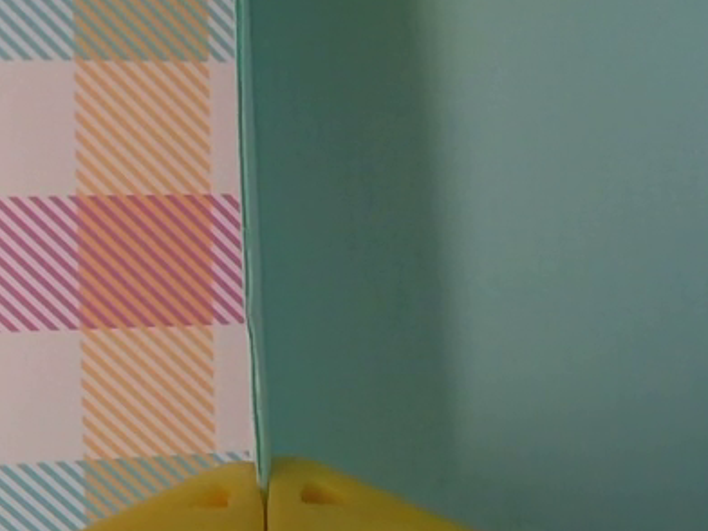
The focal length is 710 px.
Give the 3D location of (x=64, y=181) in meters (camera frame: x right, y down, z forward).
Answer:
(-0.187, -0.054, 0.438)

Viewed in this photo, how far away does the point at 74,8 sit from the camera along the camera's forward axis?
0.43 meters

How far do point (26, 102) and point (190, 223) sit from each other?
131mm

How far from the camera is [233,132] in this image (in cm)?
46.4

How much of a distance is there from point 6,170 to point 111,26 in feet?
0.38

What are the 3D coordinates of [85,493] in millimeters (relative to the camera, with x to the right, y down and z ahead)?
(-178, 152, 458)

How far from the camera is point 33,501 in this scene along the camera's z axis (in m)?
0.45

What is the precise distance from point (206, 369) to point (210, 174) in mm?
131

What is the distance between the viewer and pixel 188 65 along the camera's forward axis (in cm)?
45.3

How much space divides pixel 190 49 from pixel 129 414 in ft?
0.81

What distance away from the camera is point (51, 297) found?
0.44 meters

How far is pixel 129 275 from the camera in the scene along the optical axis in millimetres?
454

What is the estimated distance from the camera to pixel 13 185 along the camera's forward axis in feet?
1.41

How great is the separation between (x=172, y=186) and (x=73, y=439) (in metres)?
0.18

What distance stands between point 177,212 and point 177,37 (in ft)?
0.38

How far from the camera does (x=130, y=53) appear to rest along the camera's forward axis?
0.44 m

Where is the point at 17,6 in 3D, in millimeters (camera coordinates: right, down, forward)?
(-215, -166, 422)

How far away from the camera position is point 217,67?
459 mm
